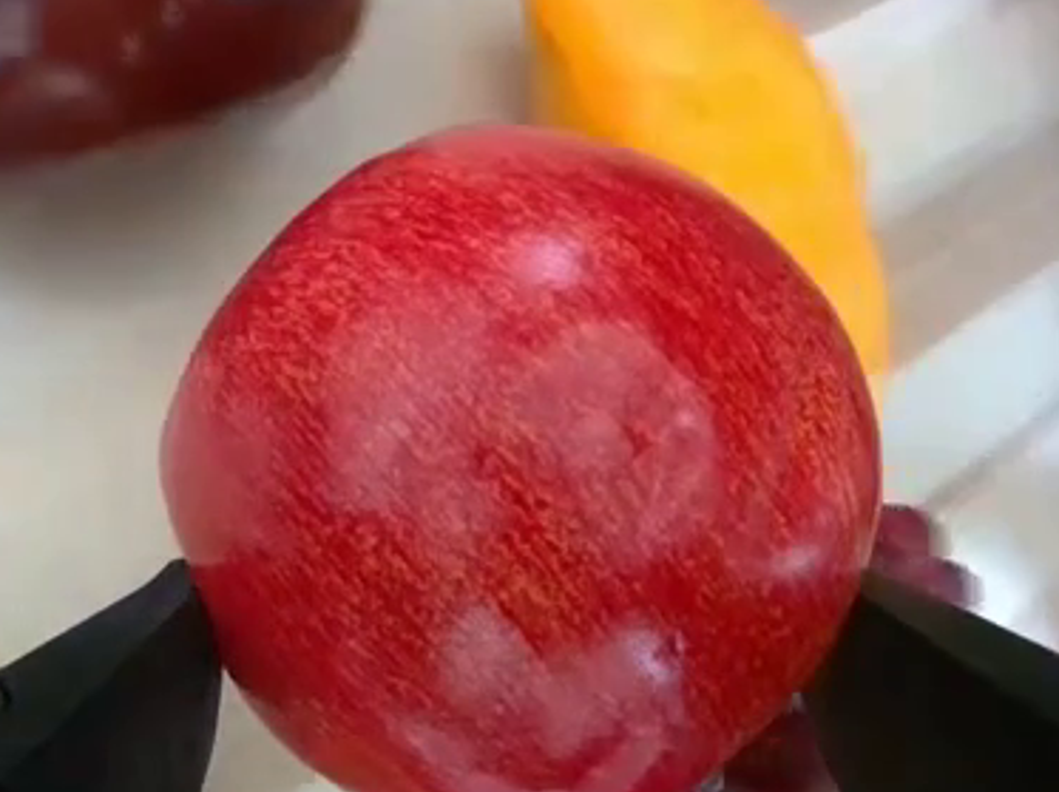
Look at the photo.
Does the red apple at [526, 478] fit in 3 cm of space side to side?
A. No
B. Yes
A. No
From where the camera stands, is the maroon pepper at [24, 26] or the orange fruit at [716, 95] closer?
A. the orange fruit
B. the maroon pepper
B. the maroon pepper
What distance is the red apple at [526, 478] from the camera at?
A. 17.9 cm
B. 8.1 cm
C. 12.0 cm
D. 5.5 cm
B. 8.1 cm
